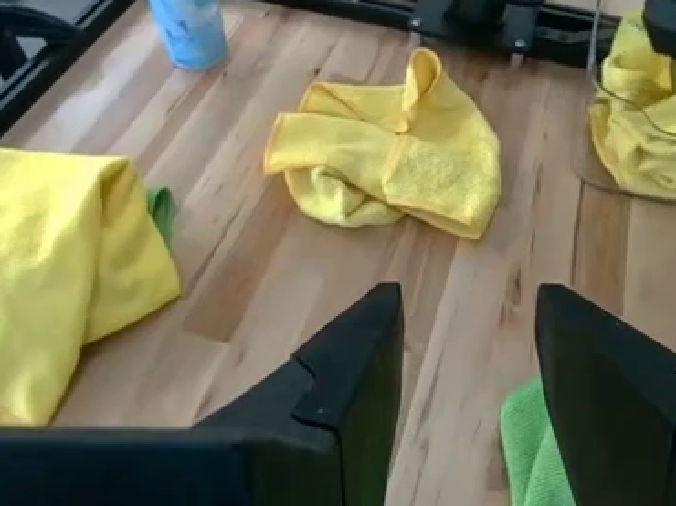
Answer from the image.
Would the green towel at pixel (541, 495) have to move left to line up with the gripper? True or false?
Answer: True
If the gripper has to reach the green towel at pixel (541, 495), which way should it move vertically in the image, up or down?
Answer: down
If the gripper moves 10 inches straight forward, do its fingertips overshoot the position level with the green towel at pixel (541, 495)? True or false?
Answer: True
